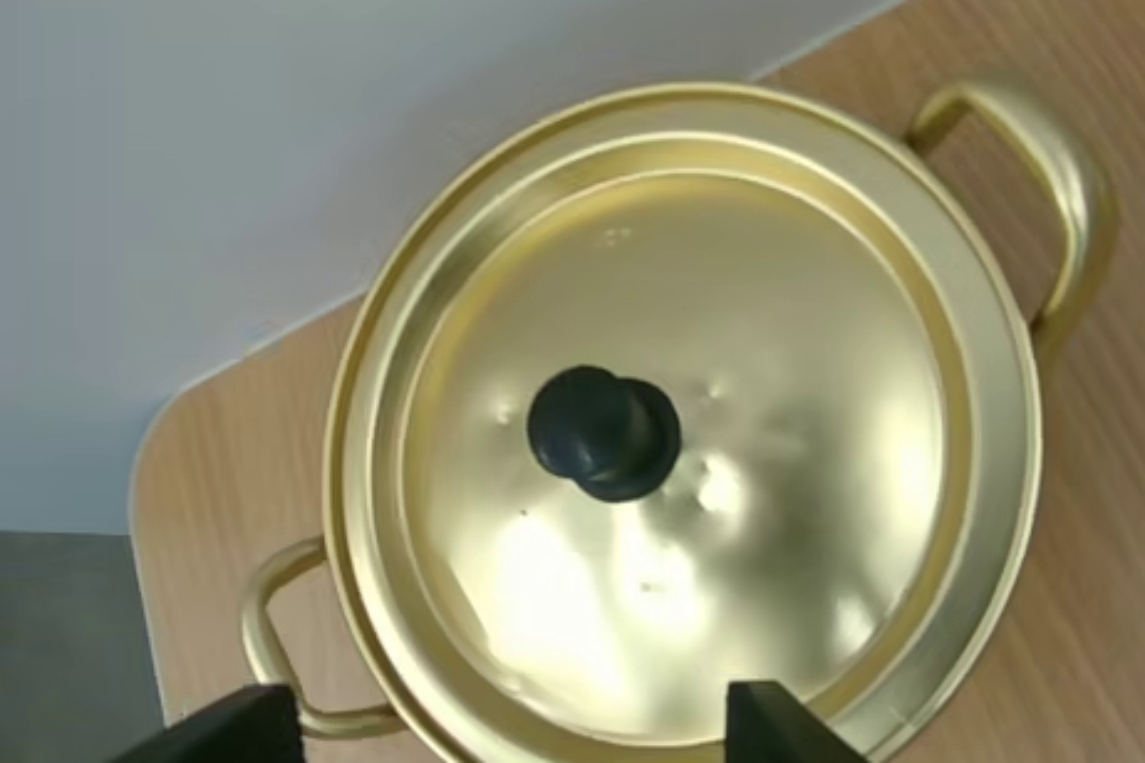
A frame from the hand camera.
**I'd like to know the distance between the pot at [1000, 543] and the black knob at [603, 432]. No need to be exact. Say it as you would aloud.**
Eighty millimetres.

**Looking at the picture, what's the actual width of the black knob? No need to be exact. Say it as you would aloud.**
Thirty-four millimetres.

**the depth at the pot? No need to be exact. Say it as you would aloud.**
One hundred eighty-six millimetres.

